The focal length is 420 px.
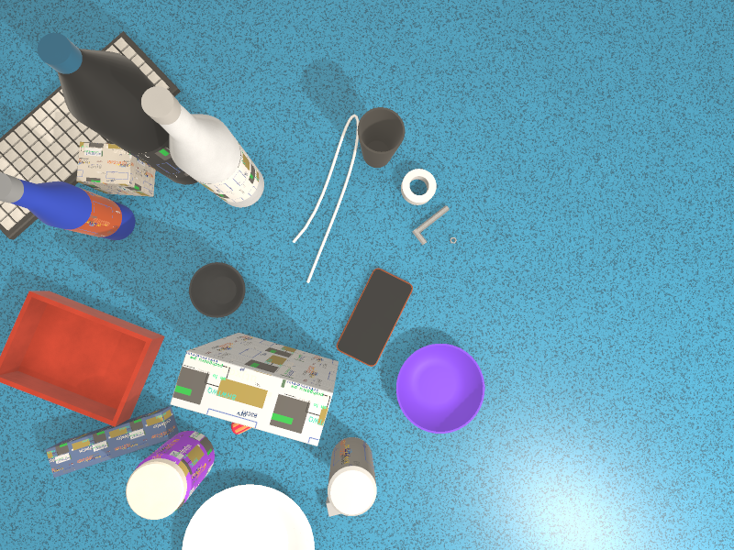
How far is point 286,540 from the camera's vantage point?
0.669 metres

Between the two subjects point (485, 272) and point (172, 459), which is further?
point (485, 272)

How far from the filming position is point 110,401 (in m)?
0.669

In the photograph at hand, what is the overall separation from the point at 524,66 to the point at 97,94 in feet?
2.108

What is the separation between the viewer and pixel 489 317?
0.701m

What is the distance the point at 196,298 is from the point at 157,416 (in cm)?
18.6

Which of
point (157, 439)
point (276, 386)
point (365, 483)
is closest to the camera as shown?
point (276, 386)

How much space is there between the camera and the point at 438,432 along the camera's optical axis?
66.1 cm

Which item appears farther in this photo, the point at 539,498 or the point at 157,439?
the point at 539,498

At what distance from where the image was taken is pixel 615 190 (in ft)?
2.360

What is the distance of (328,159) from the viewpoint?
0.703 m

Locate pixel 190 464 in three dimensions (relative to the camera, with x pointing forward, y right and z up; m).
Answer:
(0.584, -0.245, -0.263)

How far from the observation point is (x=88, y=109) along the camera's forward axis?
1.434ft

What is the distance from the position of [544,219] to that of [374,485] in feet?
1.631

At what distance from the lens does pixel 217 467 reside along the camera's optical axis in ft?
2.211

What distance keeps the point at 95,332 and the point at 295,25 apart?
60.2 centimetres

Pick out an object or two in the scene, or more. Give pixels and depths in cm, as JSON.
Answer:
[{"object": "bottle", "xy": [205, 149], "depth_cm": 47.7}, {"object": "box", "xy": [114, 170], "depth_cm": 61.2}]

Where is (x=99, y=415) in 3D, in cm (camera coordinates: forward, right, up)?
(62.9, -39.9, -21.0)
